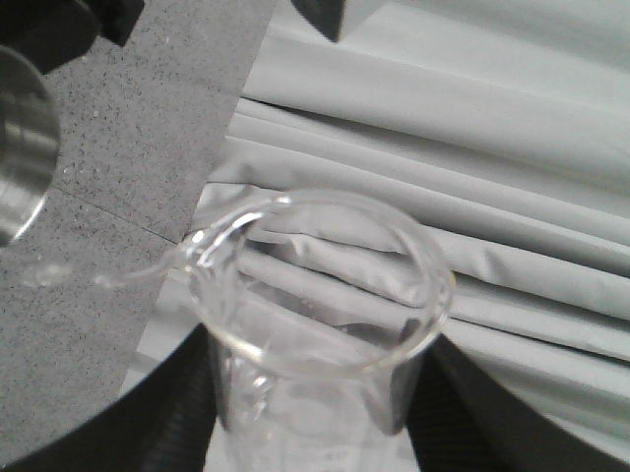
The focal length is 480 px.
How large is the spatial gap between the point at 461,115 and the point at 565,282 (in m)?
0.226

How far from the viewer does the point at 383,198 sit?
1.853ft

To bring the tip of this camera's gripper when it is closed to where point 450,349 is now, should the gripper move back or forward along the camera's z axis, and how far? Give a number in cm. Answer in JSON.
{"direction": "back", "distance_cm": 2.1}

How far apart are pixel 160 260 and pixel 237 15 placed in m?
0.280

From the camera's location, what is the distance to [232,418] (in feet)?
0.380

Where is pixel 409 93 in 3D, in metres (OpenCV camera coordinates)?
(0.112, -0.162, 0.594)

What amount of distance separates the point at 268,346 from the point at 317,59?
21.08 inches

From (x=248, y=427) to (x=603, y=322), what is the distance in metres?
0.549

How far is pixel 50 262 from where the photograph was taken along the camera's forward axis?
354mm

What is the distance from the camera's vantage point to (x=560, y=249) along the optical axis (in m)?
0.542

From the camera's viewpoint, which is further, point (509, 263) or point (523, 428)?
point (509, 263)

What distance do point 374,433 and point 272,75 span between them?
55.7 cm

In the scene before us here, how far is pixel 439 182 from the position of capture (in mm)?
564

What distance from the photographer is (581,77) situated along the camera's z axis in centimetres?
61.2

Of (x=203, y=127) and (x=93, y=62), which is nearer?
(x=93, y=62)

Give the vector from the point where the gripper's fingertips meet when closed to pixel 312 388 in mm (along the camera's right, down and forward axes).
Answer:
(-2, 6, -5)

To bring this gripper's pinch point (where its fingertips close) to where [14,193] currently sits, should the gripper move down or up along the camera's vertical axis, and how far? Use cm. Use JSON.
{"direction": "up", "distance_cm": 3.9}

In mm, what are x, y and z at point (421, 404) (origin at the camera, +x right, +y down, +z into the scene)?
(23, 40, 107)

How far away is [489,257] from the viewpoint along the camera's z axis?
0.543 metres

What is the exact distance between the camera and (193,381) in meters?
0.089

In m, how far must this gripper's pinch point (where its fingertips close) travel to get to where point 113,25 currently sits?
0.124

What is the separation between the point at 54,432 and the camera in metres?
0.435

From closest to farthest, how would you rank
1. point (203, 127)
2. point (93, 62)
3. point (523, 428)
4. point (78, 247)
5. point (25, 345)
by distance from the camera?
point (523, 428) < point (93, 62) < point (25, 345) < point (78, 247) < point (203, 127)

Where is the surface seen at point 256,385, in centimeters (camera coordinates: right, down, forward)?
(-1.5, 3.9, 11.8)

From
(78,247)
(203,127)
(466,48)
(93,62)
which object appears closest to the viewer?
(93,62)

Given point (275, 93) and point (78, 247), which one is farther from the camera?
point (275, 93)

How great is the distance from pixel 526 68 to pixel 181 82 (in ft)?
1.409
